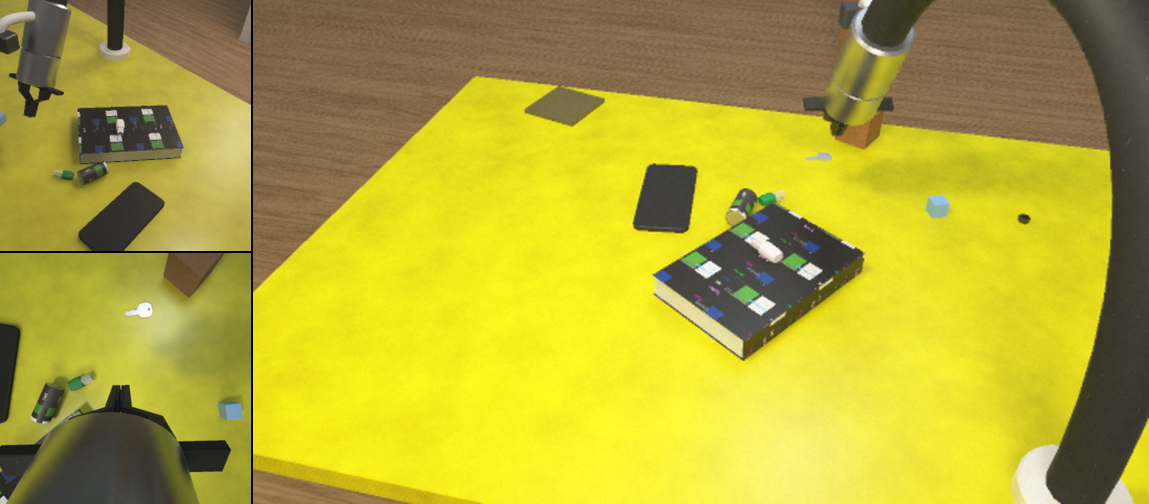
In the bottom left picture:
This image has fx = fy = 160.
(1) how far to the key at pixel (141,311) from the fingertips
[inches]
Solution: 6 inches
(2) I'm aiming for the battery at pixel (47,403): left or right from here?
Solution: Left
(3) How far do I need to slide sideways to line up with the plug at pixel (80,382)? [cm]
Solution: 6 centimetres to the left
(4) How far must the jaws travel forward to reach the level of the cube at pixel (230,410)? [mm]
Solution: 56 millimetres
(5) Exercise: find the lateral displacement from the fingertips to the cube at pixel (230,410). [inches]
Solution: 5 inches to the right
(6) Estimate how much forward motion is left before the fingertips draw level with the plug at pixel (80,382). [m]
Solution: 0.09 metres
